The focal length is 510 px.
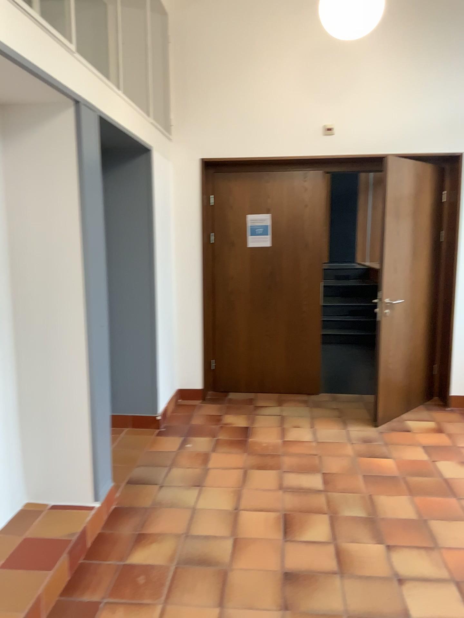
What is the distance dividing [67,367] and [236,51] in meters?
3.13

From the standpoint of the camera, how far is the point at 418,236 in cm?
422

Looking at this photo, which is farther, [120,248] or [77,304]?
[120,248]

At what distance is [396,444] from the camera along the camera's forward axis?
3.76 metres

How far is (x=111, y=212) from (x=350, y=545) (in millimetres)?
2775

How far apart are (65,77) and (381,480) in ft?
9.31

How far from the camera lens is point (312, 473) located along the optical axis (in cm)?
329

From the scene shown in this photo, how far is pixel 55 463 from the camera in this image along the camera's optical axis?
2.72 metres

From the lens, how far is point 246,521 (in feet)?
8.96

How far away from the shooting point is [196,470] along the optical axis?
333cm

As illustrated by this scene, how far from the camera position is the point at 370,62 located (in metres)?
4.28

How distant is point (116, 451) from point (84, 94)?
2327 millimetres

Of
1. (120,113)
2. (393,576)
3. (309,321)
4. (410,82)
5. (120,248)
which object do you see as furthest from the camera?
(309,321)

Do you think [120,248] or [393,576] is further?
[120,248]

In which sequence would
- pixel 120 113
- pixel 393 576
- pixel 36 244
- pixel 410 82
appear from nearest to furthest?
pixel 393 576 → pixel 36 244 → pixel 120 113 → pixel 410 82

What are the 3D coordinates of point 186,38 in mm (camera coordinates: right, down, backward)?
(-383, -2250, -4383)

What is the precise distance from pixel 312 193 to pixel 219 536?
10.3 ft

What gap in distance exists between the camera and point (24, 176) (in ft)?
8.28

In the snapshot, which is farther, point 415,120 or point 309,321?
point 309,321

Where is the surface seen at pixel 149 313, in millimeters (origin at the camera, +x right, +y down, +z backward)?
(-637, 91, -4035)

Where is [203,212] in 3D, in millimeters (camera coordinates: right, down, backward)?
(-259, -833, -4762)

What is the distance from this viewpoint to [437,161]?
4.24m

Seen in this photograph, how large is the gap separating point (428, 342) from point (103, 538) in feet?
10.4
